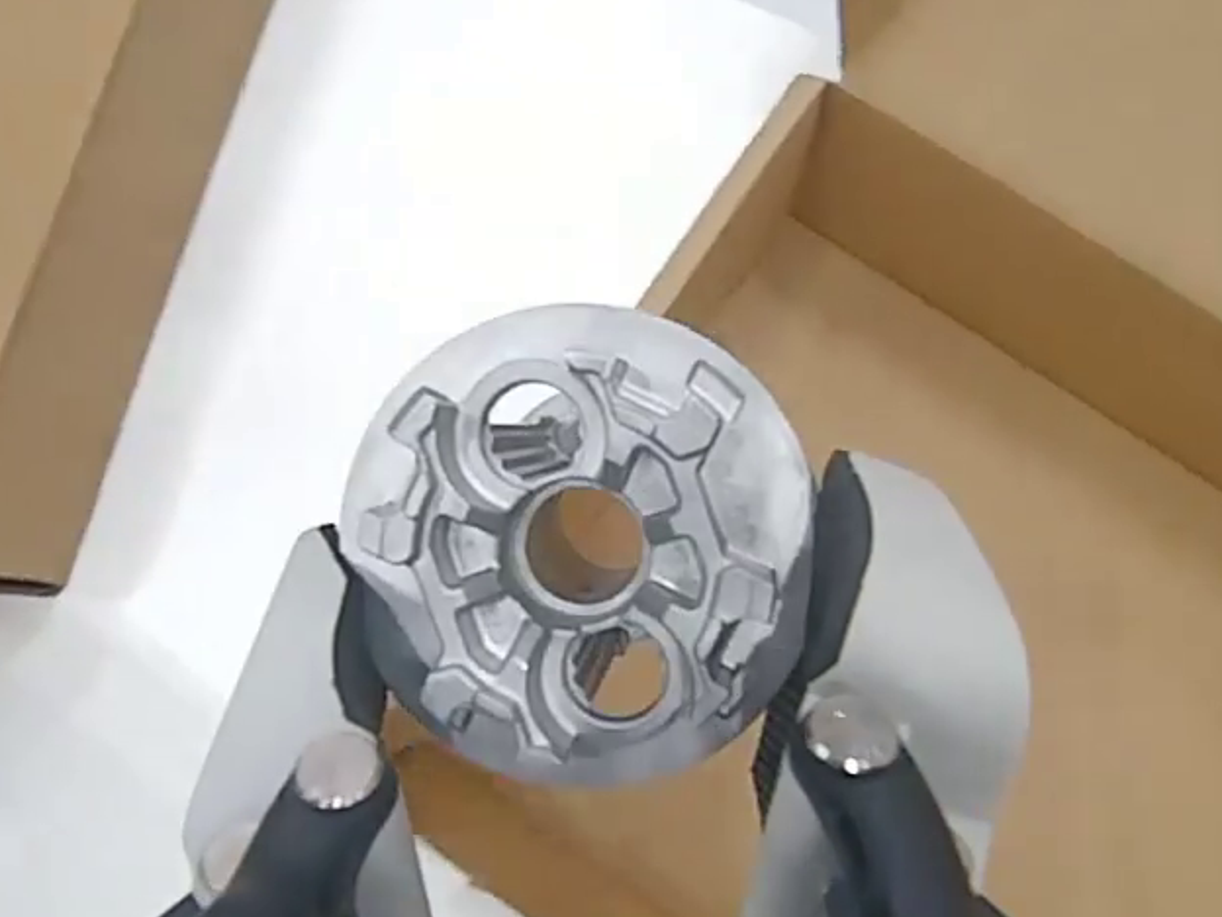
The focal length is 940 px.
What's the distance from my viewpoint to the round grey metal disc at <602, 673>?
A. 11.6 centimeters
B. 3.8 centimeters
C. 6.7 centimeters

A

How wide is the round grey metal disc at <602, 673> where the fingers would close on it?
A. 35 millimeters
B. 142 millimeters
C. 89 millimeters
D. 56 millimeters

D

